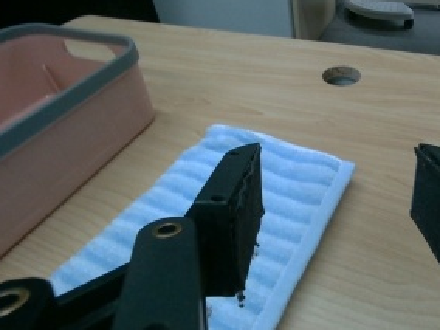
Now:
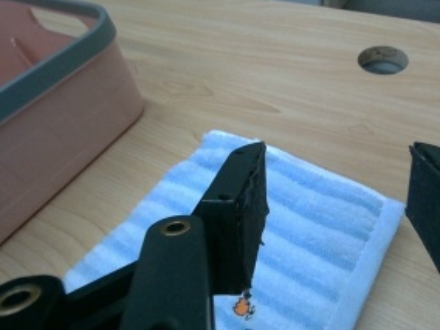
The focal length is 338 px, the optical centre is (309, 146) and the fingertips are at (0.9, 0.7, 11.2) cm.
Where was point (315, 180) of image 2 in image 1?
[292, 153]
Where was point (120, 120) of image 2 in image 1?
[138, 122]
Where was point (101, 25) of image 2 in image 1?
[128, 51]
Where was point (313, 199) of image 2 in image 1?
[291, 165]
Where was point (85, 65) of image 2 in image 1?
[112, 83]
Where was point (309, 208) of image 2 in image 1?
[288, 171]
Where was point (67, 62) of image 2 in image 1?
[99, 81]
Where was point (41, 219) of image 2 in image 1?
[65, 208]
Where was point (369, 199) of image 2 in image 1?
[331, 161]
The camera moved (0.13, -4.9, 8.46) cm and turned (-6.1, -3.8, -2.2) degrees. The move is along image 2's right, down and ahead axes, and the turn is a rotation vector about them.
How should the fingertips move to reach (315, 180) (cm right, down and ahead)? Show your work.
In image 1: (292, 153)
Lens distortion: small
Corrected for the turn = (292, 153) rotated by (6.1, 3.8, 2.2) degrees = (315, 117)
Disparity in y = 117 − 180 = -63 px
Pixels from centre = 117 − 146 = -29 px
Depth = (focal length × move down − pixels from centre × move ahead) / disparity = (338 × (-4.9) − (-29) × 8.46) / (-63) = (-1656.2 − (-245.34)) / (-63) = -1410.86 / (-63) = 22.4 cm
Right of the camera = (x − centre x) × depth / focal length = (315 − 309) × 22.4 / 338 = 0.4 cm
Down from the camera = (y − centre y) × depth / focal length = (180 − 146) × 22.4 / 338 = 2.3 cm
Offset = (right, down, depth) − fingertips = (0.4, 2.3, 22.4) − (0.9, 0.7, 11.2) = (-0.5, 1.6, 11.2) cm
Would the fingertips close on that exact spot? no
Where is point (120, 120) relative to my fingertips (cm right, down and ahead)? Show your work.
In image 1: (138, 122)
Lens distortion: small
Corrected for the turn = (138, 122) rotated by (6.1, 3.8, 2.2) degrees = (165, 81)
Disparity in x = 165 − 120 = 45 px
Pixels from centre = 165 − 309 = -144 px
Depth = (focal length × move right − pixels from centre × move ahead) / disparity = (338 × 0.13 − (-144) × 8.46) / 45 = (43.94 − (-1218.24)) / 45 = 1262.18 / 45 = 28.0 cm
Right of the camera ≈ -15.8 cm
Down from the camera ≈ -2.2 cm
Offset = (right, down, depth) − fingertips = (-15.8, -2.2, 28.0) − (0.9, 0.7, 11.2) = (-16.7, -2.9, 16.8) cm
Would the fingertips close on that exact spot? no
